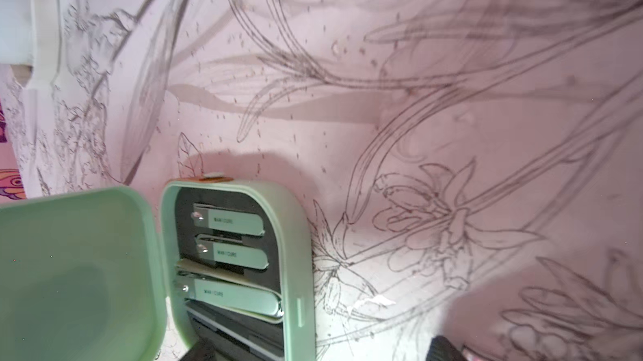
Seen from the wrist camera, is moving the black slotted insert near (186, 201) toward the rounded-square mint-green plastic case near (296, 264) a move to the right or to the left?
right

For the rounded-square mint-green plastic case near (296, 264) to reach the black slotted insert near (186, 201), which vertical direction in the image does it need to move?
up

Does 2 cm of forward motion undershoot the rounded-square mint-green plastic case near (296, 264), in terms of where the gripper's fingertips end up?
yes

